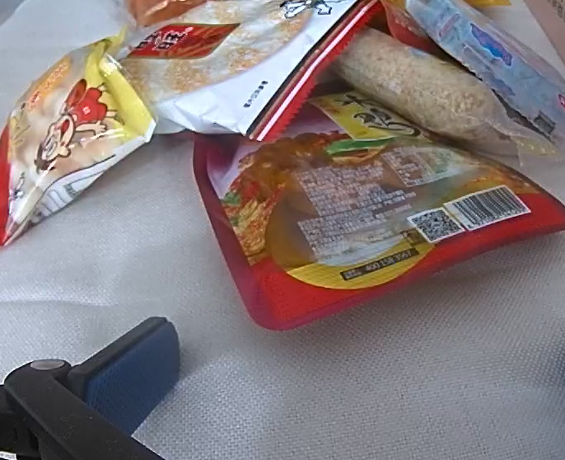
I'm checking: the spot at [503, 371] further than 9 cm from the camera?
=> yes
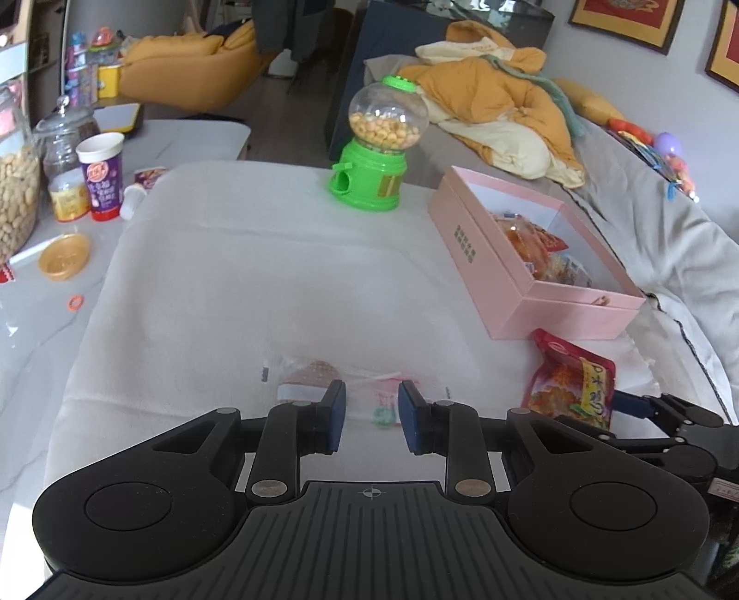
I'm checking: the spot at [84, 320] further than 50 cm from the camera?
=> no
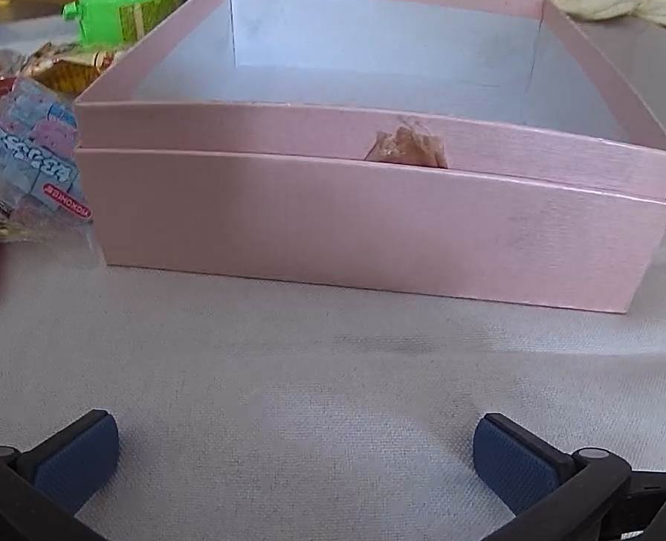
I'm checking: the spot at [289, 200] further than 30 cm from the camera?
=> no
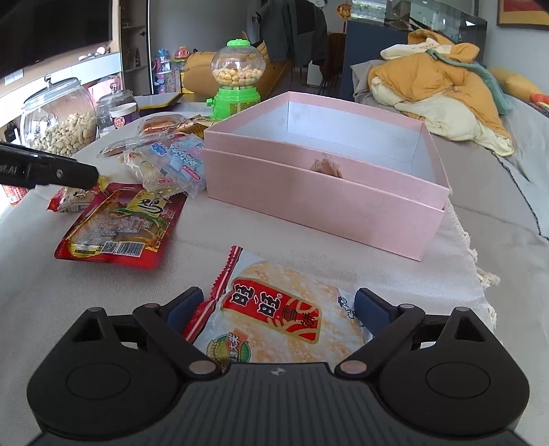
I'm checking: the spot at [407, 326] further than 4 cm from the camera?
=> yes
